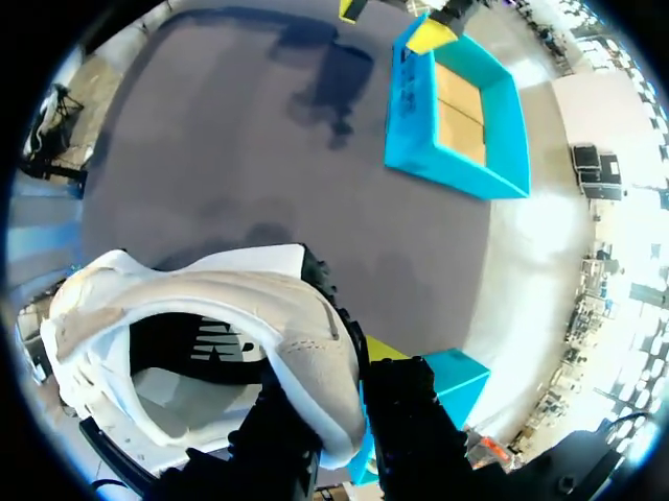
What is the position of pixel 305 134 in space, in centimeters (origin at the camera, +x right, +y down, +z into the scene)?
(-7.3, -20.5, 32.3)

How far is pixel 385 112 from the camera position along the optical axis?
360 millimetres

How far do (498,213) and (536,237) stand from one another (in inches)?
41.93

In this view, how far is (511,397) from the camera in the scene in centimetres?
274.5

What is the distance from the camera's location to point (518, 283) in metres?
1.94

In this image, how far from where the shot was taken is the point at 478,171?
29.3cm

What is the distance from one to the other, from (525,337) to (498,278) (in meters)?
1.64

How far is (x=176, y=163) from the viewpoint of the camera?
257mm

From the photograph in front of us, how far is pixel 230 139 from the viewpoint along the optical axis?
0.931 feet

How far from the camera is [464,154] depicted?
427 millimetres

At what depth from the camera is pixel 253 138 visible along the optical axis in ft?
0.97

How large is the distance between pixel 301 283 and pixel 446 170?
33.6 cm

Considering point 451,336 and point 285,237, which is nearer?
point 285,237

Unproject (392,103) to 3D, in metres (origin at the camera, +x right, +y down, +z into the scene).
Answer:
(0.084, -0.297, 0.346)

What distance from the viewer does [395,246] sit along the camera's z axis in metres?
0.41

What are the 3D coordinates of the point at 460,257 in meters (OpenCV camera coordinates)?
(0.260, 0.001, 0.469)

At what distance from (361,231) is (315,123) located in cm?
20.8

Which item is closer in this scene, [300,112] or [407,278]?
[300,112]

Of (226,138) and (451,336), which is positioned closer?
(226,138)

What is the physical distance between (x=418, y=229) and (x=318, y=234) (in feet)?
0.65

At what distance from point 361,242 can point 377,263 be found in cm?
5.1

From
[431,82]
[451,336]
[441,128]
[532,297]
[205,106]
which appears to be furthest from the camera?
[532,297]

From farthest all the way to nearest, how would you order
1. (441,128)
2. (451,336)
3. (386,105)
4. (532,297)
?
(532,297) → (451,336) → (441,128) → (386,105)
